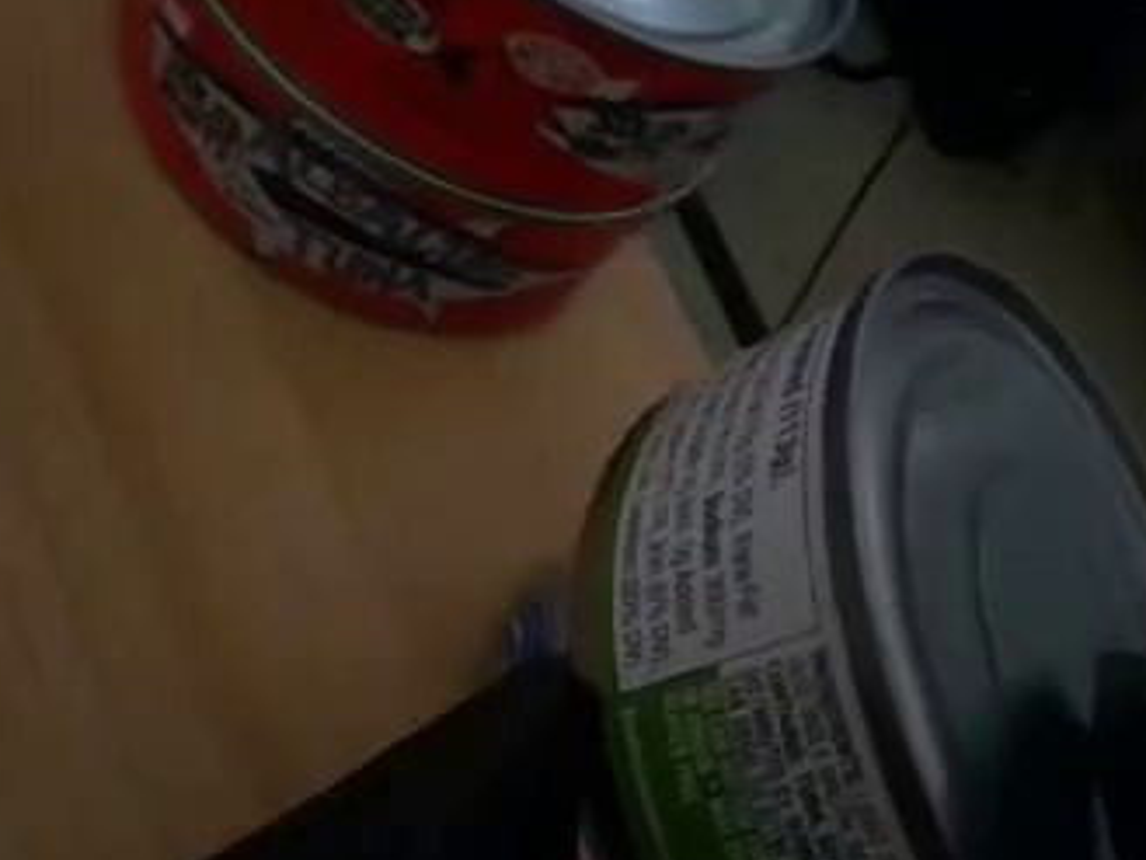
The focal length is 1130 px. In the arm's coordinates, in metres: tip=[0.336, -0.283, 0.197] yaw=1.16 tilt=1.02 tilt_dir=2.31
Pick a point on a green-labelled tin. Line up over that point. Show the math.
Green-labelled tin: pixel (917, 698)
Where the gripper would land: (844, 702)
Gap right in the image ≈ -0.009 m (measured in the arm's xy plane; from this camera angle, the point appears right of the landing spot)
Gap up in the image ≈ -0.008 m
Image right, in the arm's axes = (cos(yaw), sin(yaw)) = (cos(1.16), sin(1.16)) = (0.399, 0.917)
Image up, in the arm's axes = (-sin(yaw), cos(yaw)) = (-0.917, 0.399)
Move = gap right × image right + gap up × image up = -0.009 × (0.399, 0.917) + (-0.008) × (-0.917, 0.399) = (0.004, -0.011) m
Goal = tip + move = (0.336, -0.283) + (0.004, -0.011) = (0.340, -0.294) m
Distance to move = √(0.004² + (-0.011)²) = 0.012 m
Lined up before moving (within 0.02 m)? 0.012 < 0.02, so yes
